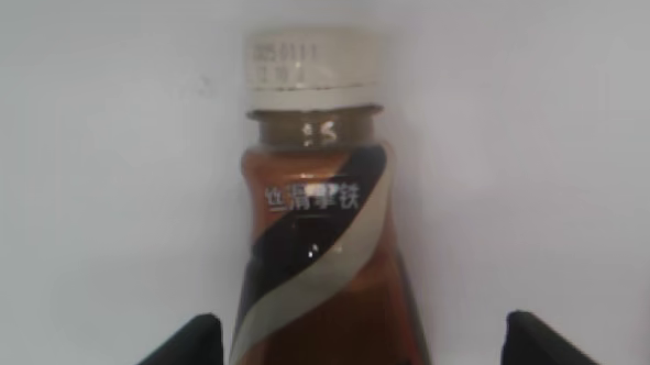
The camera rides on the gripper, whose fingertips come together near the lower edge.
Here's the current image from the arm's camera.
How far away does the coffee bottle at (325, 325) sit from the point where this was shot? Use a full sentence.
The estimated depth of the coffee bottle at (325, 325) from the camera is 118 mm.
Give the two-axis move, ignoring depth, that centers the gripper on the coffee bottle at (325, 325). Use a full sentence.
Centering the claw on the coffee bottle at (325, 325) means moving it 8 mm left and 7 mm up.
